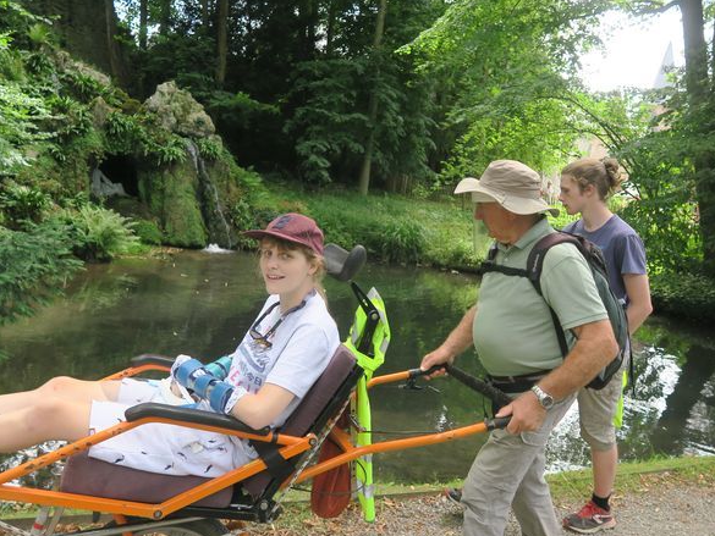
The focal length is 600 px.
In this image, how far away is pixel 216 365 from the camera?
270cm

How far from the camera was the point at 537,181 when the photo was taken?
7.86 feet

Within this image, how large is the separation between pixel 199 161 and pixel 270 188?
5186 mm

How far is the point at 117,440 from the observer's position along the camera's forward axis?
2159 mm

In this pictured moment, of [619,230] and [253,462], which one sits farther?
[619,230]

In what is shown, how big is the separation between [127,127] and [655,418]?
14476 millimetres

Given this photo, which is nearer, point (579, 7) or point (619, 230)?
point (619, 230)

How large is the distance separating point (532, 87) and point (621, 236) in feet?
33.6

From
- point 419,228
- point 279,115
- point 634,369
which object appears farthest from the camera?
point 279,115

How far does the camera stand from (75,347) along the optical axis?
7602mm

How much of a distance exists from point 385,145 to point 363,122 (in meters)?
1.94

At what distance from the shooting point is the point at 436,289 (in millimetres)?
14830

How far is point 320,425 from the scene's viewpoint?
2307mm

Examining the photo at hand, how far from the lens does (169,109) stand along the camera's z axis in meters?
18.3

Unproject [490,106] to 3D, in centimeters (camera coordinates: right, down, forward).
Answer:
(291, -352, 1303)

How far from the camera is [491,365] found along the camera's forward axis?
2516 mm

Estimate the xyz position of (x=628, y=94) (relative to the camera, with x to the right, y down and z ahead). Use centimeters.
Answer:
(589, -377, 1292)

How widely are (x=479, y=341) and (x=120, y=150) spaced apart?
52.3 ft

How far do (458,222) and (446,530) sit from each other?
68.7 ft

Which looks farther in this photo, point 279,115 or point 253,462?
point 279,115

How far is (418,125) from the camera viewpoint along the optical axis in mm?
26624

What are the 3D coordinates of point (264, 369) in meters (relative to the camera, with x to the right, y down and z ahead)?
(-0.37, 0.41, 2.42)

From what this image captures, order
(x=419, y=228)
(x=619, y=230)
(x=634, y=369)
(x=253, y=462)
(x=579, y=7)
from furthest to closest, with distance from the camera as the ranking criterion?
(x=419, y=228) → (x=579, y=7) → (x=634, y=369) → (x=619, y=230) → (x=253, y=462)
